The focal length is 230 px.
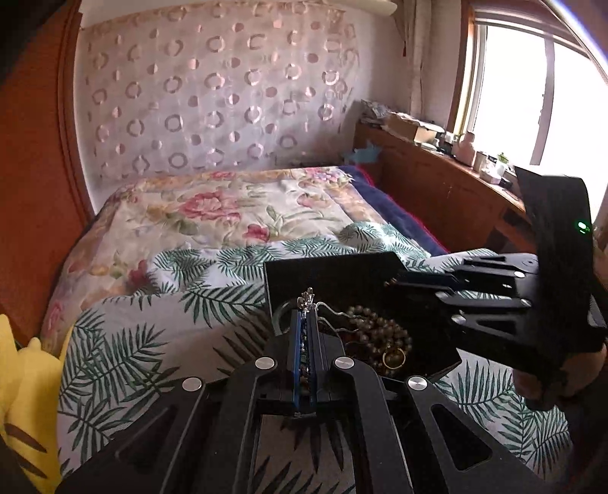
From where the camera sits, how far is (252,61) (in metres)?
1.265

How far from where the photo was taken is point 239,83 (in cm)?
136.1

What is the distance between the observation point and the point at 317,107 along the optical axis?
1.676 metres

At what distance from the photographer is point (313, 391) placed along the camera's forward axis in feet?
0.230

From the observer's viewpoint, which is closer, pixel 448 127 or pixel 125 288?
pixel 125 288

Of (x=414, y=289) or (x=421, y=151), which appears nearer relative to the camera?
(x=414, y=289)

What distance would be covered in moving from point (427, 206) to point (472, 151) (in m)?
0.538

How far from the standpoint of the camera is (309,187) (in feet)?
3.716

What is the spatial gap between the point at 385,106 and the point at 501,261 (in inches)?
84.23

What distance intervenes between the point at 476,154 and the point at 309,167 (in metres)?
1.420

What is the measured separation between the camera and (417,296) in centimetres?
15.4

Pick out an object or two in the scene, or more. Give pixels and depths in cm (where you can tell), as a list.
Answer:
- small gold ring [394, 358]
- yellow plush toy [27, 399]
- floral quilt [213, 217]: 84.3 cm

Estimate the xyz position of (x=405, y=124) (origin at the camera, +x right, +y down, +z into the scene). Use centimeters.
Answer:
(75.7, -100.2, 141.3)

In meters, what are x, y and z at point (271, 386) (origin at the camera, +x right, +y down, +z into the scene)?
(-0.011, 0.044, 0.072)

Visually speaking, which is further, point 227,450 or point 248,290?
point 248,290

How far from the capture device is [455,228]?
1.233 metres

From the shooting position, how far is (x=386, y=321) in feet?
0.655

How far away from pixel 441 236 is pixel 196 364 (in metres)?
1.558
